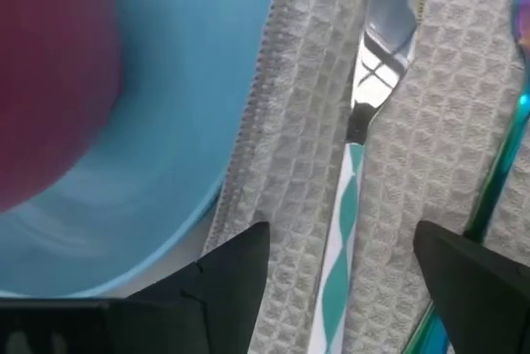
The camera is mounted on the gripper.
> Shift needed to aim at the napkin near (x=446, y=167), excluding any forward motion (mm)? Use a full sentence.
In the wrist camera view, aligning the jaws with the napkin near (x=446, y=167) takes a move of 31mm right and 24mm up.
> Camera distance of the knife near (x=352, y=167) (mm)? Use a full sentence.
The knife near (x=352, y=167) is at a depth of 107mm.
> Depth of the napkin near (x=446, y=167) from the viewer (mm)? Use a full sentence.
The napkin near (x=446, y=167) lies at roughly 99mm from the camera.
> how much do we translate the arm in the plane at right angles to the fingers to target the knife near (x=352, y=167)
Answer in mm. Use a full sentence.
The lateral and vertical move bringing the gripper in line with the knife near (x=352, y=167) is 2mm right and 22mm up.
